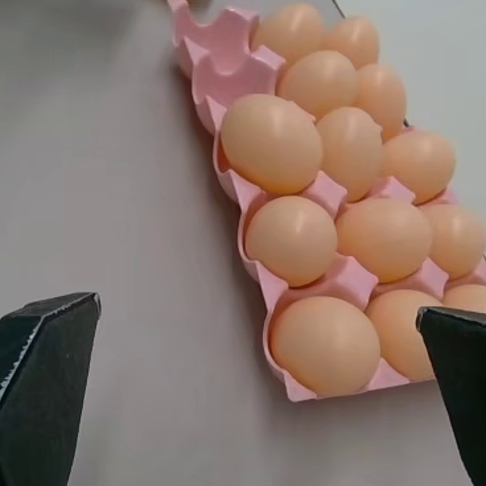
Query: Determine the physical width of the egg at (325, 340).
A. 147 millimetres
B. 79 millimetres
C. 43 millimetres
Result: C
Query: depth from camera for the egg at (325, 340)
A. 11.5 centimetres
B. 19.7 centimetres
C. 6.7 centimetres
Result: B
